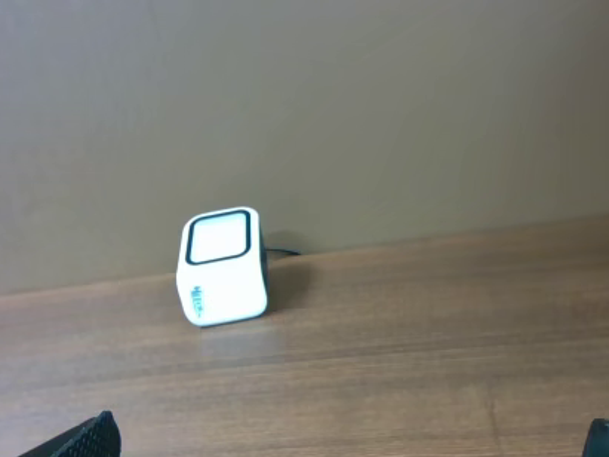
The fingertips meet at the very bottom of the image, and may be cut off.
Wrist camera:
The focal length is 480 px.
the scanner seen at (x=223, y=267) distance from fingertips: 42.7 centimeters.
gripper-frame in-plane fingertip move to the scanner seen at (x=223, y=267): Left by 13.6 centimeters, down by 13.8 centimeters.
